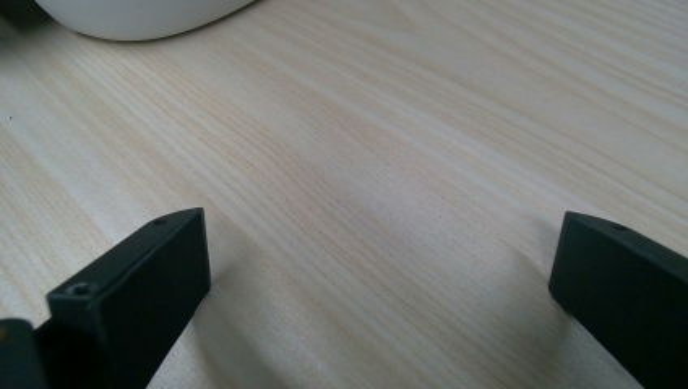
> From where this photo was taken, how far away is the spot at pixel (469, 128)? A rough figure will do. Spell it out.
One hundred twenty-one millimetres
> Could you figure out which of the spot at pixel (114, 64) and the spot at pixel (227, 273) is farther away?
The spot at pixel (114, 64)
> How much is the distance from the spot at pixel (275, 216) to the spot at pixel (227, 273)? A rough figure will do. Spell it out.
Twenty-one millimetres
> Determine whether the spot at pixel (328, 229) is positioned farther from the camera than the spot at pixel (455, 72).
No
> Work out how far the spot at pixel (46, 119) is from the camera's viewpoint. A rough figure will do. Spell it out.
One hundred twenty-two millimetres
